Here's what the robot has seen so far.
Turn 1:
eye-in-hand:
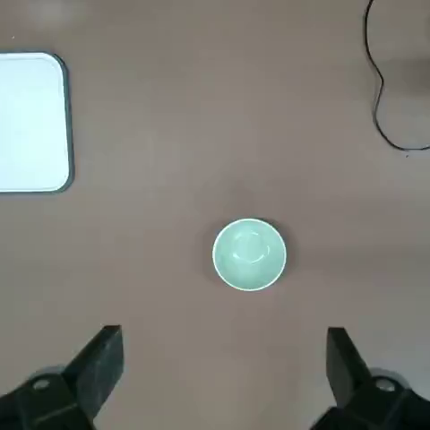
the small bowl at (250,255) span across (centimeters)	12.5
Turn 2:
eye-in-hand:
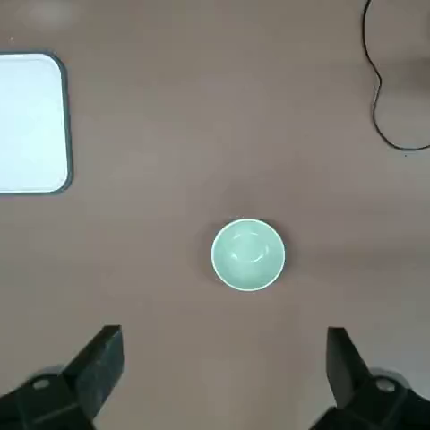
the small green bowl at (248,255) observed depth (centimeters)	61.3
